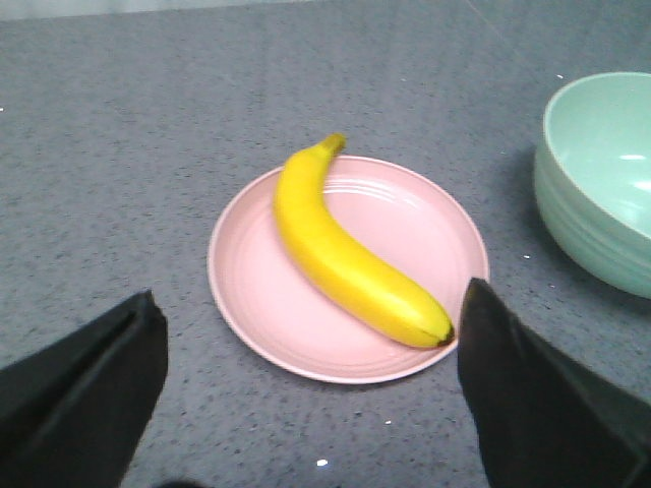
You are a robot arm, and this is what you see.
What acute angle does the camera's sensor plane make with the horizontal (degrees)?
39 degrees
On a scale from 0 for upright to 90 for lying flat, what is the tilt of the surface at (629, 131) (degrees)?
20 degrees
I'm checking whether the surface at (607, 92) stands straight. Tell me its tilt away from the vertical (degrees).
11 degrees
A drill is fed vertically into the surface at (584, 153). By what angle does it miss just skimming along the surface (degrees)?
37 degrees
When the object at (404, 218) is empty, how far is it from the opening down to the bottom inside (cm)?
2.5cm
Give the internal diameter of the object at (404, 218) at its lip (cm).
18.9cm
